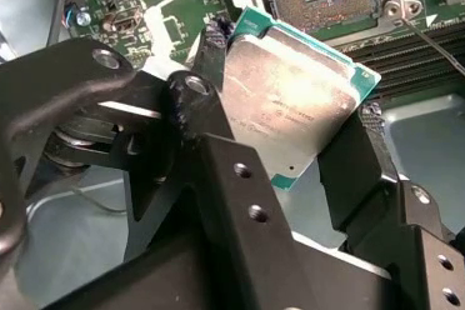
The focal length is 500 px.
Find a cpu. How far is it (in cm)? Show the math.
Location: (291, 90)
Endpoints: (230, 46), (333, 134)
Size in pixels = sqrt((333 - 230)^2 + (134 - 46)^2) = 135 px
Actual size ≈ 4.1 cm
Depth = focal length * actual size / size in pixels = 500 * 4.1 / 135 = 15.2 cm
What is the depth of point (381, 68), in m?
0.299
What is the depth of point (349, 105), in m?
0.146
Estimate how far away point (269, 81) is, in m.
0.141
